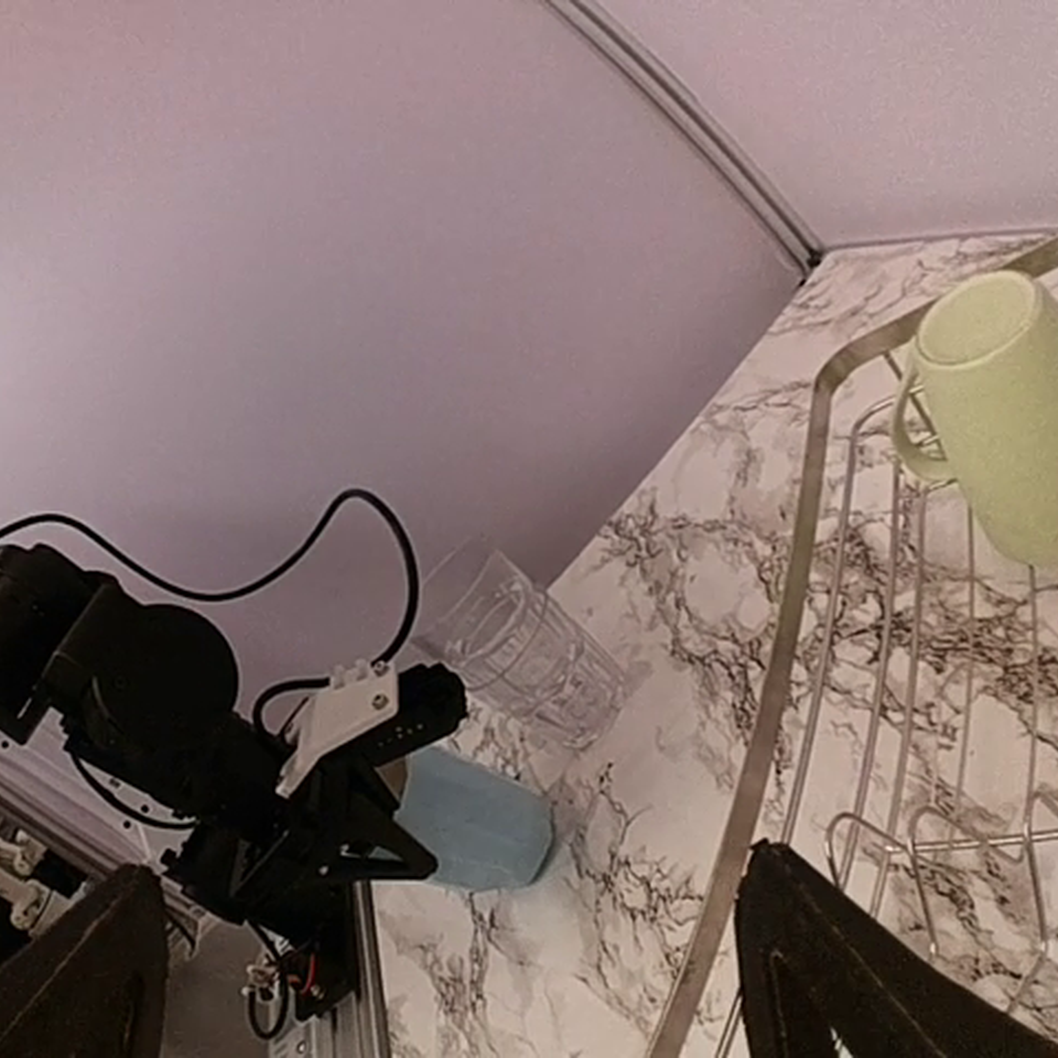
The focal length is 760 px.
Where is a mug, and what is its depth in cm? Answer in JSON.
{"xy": [1021, 402], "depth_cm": 20.9}
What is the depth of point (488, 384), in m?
0.71
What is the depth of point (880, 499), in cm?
39.7
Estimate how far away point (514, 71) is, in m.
0.64
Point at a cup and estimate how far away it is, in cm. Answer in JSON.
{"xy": [492, 627], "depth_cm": 44.4}
